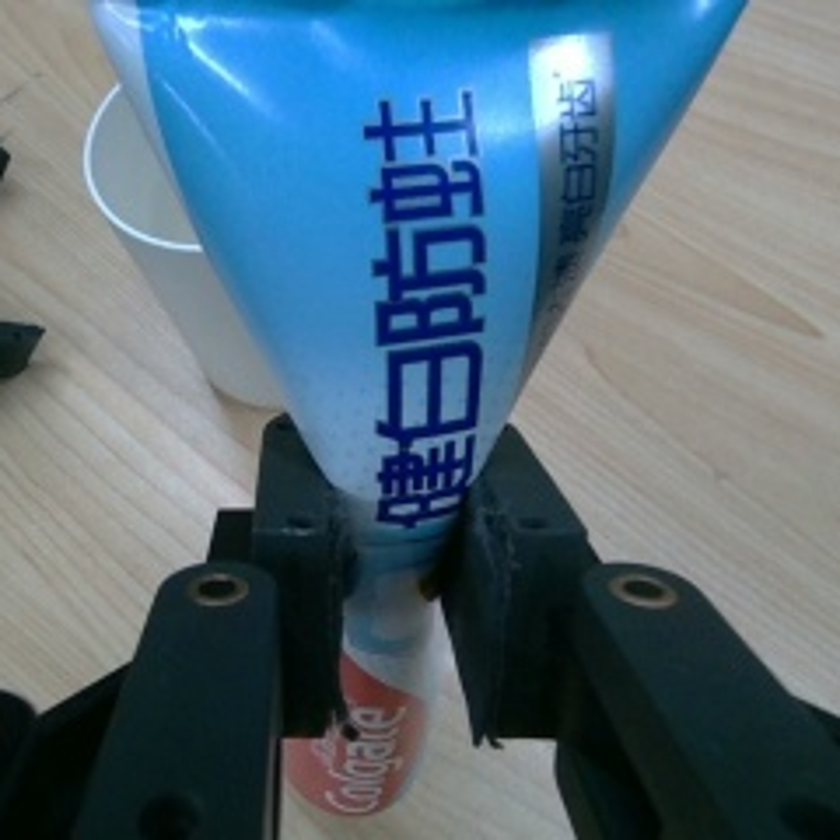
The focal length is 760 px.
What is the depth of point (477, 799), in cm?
20.5
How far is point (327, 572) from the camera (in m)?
0.08
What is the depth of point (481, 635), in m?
0.08
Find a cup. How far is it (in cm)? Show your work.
Position in the image: (134, 197)
Opposite edges: (95, 118), (242, 401)
Size in the image = sqrt((242 - 95)**2 + (401 - 118)**2) = 319 px
Physical size ~ 9.9 cm
Distance = focal length * physical size / size in the image = 760 * 9.9 / 319 = 23.6 cm
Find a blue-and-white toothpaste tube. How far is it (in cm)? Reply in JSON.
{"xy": [407, 145], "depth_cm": 5.9}
